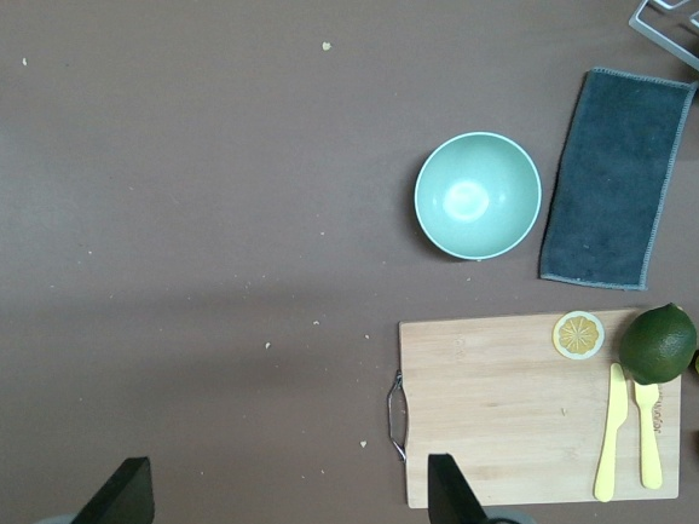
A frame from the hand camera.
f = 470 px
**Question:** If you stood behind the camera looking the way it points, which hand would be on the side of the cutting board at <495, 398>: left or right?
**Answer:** right

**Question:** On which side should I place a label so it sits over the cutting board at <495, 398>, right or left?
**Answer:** right

